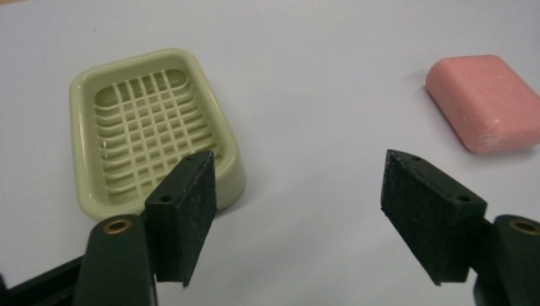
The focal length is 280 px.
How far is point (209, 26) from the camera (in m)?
0.276
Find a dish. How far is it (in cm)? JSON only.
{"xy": [147, 128], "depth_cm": 18.1}
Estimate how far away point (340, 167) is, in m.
0.186
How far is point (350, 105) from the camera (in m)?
0.218
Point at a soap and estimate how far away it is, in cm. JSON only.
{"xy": [487, 101], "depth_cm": 18.3}
